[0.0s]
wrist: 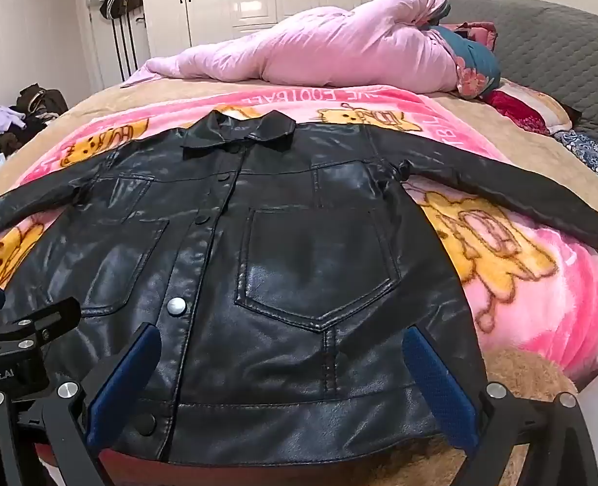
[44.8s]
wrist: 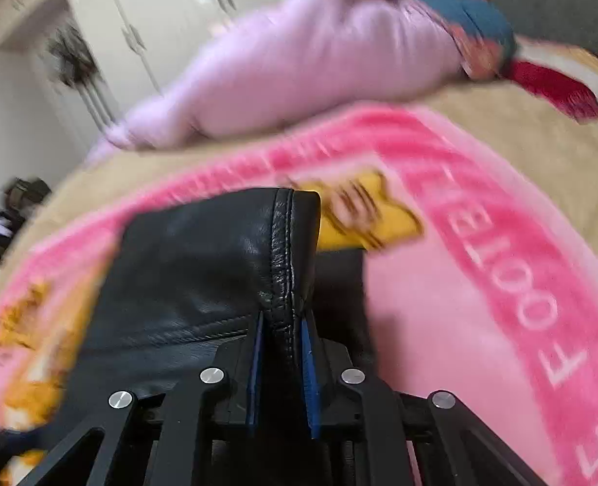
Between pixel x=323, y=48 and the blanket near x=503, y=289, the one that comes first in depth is the blanket near x=503, y=289.
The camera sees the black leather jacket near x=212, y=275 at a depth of 14.1 cm.
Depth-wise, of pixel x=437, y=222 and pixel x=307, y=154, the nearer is pixel x=437, y=222.
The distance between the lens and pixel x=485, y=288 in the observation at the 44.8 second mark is 20.6 cm.
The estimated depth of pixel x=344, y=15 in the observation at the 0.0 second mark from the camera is 75.2 cm.
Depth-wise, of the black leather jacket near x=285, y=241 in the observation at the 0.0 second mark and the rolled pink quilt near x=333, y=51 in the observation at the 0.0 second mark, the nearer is the black leather jacket.
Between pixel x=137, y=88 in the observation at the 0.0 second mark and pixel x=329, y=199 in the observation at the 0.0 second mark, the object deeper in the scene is pixel x=137, y=88 in the observation at the 0.0 second mark.
